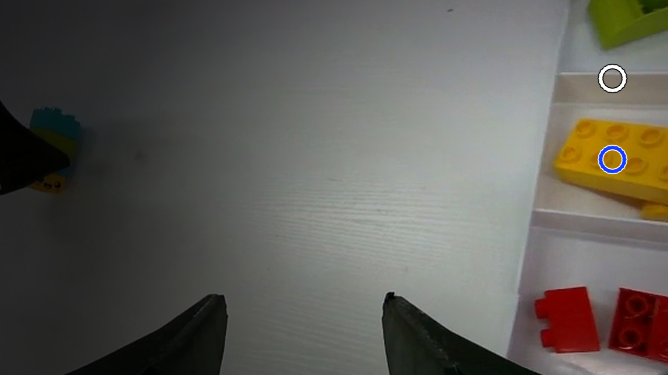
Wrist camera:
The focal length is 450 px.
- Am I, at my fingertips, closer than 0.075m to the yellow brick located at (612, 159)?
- nope
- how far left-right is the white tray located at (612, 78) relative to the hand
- 0.165m right
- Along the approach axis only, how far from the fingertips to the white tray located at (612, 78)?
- 0.141m
